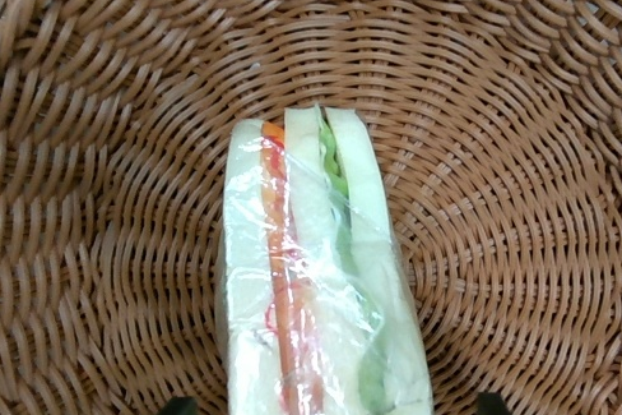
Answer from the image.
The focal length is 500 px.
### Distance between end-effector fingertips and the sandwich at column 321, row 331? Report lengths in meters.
0.025 m

